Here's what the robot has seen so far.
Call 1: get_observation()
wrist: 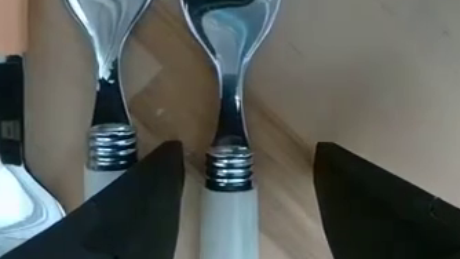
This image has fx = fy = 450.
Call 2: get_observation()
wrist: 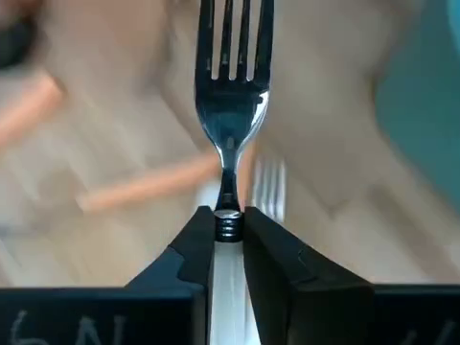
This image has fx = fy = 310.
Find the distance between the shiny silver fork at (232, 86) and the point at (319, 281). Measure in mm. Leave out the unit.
62
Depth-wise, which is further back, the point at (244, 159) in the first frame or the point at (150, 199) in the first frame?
point at (244, 159) in the first frame
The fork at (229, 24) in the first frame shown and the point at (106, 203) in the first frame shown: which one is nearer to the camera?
point at (106, 203) in the first frame shown
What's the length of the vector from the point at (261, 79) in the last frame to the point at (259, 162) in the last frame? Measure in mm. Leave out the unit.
128
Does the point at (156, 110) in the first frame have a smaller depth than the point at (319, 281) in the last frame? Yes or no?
no
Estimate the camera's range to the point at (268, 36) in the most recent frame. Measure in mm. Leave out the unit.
97
